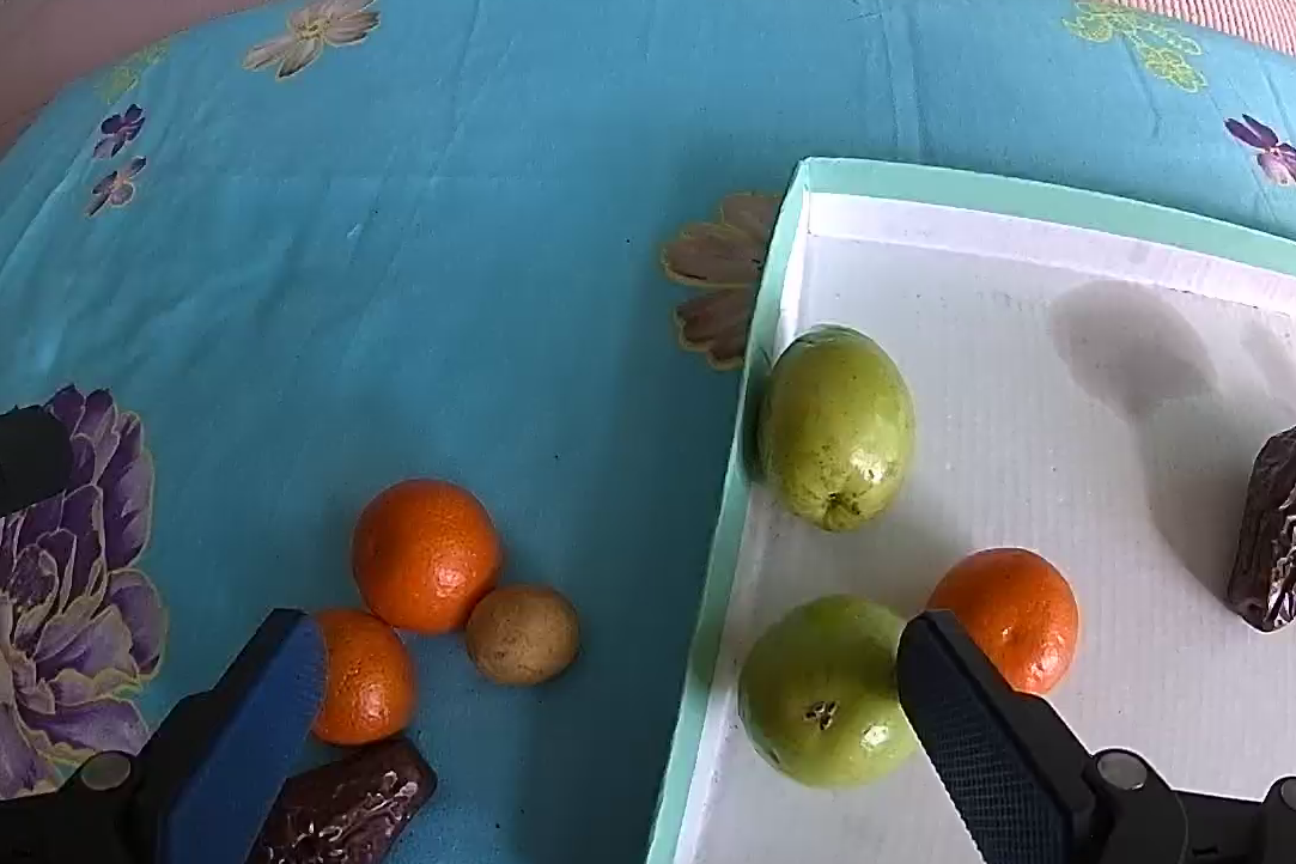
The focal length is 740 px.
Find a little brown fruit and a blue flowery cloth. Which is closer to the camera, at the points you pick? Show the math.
Little brown fruit: at (522, 633), depth ~ 15.9 cm
Blue flowery cloth: at (395, 261), depth ~ 25.0 cm
Compare the depths: 15.9 < 25.0
Closer to the camera: little brown fruit
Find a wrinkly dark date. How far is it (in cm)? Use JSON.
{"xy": [341, 821], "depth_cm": 14.1}
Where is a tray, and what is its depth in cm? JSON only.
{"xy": [760, 357], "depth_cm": 17.3}
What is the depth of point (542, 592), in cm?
16.6
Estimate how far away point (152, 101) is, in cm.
35.7
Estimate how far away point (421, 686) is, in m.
0.174
